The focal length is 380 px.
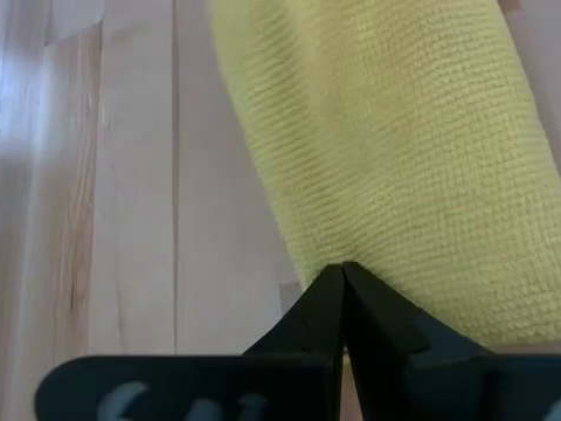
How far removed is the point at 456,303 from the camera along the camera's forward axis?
90mm

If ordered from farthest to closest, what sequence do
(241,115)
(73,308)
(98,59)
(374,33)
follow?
(98,59) → (73,308) → (241,115) → (374,33)

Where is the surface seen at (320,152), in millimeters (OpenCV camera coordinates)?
(12, -17, 112)

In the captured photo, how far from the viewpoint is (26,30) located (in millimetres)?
228

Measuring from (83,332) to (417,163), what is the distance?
0.477 feet

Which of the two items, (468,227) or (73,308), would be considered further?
(73,308)

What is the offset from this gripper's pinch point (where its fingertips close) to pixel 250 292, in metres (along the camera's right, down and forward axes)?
(-0.027, 0.008, 0.022)

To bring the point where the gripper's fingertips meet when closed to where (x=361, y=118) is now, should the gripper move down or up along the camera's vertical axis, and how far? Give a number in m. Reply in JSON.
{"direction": "up", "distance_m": 0.046}

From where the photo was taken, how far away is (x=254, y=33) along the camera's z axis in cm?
12.7

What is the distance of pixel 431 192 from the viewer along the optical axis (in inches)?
3.73

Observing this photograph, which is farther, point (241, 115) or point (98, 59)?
point (98, 59)

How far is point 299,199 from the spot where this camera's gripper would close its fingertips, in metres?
0.027

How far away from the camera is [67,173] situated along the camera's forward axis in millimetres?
185

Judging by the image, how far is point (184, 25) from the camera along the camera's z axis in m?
0.173

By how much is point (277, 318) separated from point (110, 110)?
0.127 meters

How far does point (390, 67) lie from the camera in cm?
10.4

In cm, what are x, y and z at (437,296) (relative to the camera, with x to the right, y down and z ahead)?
(4.0, 2.2, 9.3)

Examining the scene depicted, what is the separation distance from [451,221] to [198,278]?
90mm

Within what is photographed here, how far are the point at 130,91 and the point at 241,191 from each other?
0.268 feet

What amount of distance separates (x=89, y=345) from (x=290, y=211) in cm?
10.4

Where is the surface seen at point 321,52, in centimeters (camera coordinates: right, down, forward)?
(1.3, -4.8, 11.5)

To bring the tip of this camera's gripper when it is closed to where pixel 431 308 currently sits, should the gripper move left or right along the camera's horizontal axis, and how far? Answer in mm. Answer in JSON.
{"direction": "right", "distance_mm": 21}

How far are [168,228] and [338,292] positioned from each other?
8.9 centimetres

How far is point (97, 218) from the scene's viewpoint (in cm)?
16.9

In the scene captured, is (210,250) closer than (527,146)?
No

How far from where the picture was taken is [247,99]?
0.420ft

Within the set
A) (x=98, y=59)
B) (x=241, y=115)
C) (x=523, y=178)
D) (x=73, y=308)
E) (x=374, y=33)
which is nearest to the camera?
(x=523, y=178)
